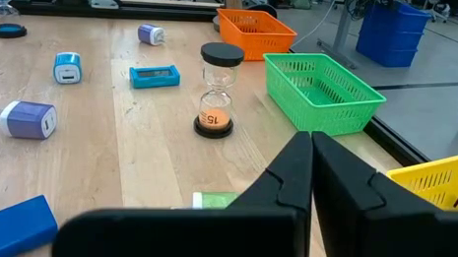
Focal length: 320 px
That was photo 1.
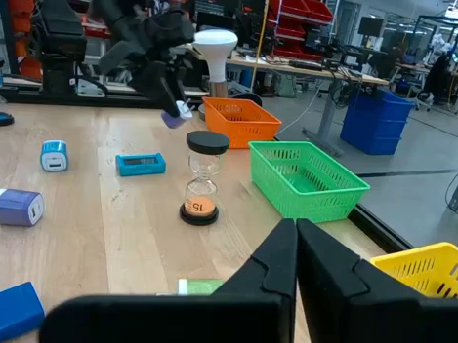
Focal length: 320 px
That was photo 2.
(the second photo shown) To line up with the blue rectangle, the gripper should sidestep left.
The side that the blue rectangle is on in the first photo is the left.
